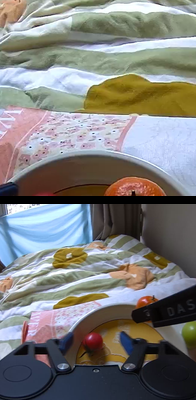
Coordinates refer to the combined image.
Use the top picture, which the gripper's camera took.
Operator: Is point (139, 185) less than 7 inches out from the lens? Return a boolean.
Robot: true
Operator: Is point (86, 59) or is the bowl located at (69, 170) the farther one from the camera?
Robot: point (86, 59)
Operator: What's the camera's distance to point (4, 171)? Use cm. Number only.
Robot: 27.6
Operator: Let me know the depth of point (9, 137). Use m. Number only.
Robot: 0.311
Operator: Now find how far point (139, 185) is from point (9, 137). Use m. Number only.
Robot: 0.219
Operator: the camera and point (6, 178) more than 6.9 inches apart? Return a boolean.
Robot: true
